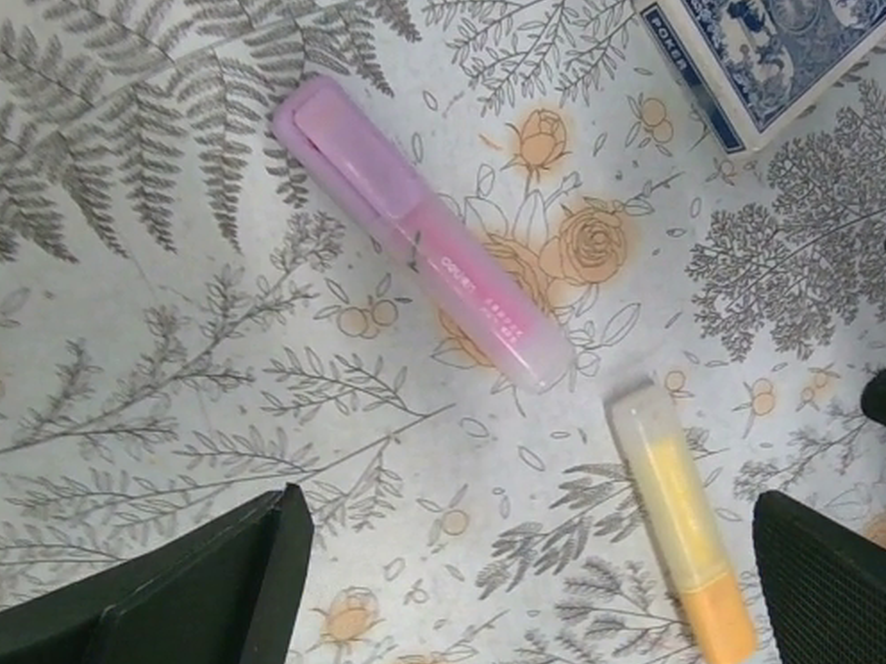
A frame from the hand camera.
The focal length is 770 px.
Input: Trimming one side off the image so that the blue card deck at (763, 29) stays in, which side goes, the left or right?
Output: left
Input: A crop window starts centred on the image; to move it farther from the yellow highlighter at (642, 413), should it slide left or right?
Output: left
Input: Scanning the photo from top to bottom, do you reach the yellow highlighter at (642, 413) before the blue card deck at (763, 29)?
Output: no
